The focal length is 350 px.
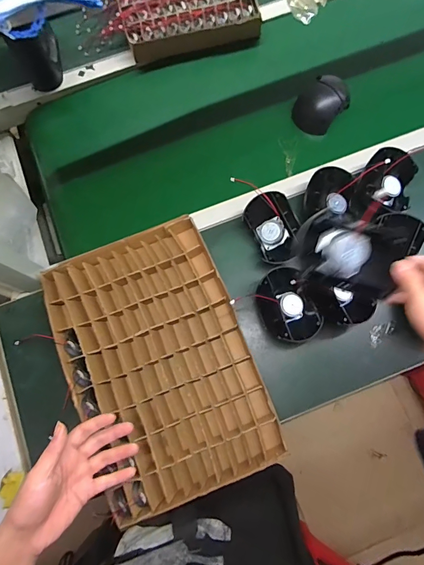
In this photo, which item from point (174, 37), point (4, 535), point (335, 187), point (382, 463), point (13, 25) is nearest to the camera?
point (13, 25)

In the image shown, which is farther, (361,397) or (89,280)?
(361,397)

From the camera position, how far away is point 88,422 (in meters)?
0.414

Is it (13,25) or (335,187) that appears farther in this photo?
(335,187)

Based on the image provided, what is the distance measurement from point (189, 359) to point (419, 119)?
1073 millimetres

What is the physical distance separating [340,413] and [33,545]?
115.5 cm

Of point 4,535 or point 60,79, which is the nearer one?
point 4,535

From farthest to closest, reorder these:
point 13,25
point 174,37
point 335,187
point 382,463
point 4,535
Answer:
point 382,463 > point 174,37 > point 335,187 > point 4,535 > point 13,25

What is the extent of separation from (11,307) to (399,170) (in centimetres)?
81.2

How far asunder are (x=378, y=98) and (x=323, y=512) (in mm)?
1434

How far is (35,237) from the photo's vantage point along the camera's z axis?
0.797 metres

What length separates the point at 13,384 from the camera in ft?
2.137

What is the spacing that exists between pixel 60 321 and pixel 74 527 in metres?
0.401

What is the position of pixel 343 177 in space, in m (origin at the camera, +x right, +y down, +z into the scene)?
(0.252, -0.201, 0.670)

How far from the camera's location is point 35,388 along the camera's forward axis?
66.8 cm

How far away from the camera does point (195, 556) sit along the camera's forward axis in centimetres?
36.1

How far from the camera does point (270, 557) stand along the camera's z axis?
375mm

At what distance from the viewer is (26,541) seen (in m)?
0.347

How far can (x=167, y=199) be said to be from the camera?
0.899 meters

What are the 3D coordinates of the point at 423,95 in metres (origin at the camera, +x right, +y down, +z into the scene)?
(0.659, -0.581, 1.092)

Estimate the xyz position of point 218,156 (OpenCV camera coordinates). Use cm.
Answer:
(1.5, -30.5, 85.0)

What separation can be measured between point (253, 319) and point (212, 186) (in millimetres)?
392

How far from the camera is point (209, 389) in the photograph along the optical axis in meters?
0.646
